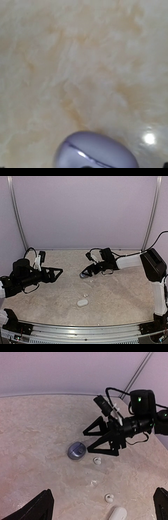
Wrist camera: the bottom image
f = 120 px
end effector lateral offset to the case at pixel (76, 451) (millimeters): left 73
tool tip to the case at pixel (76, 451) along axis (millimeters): 235
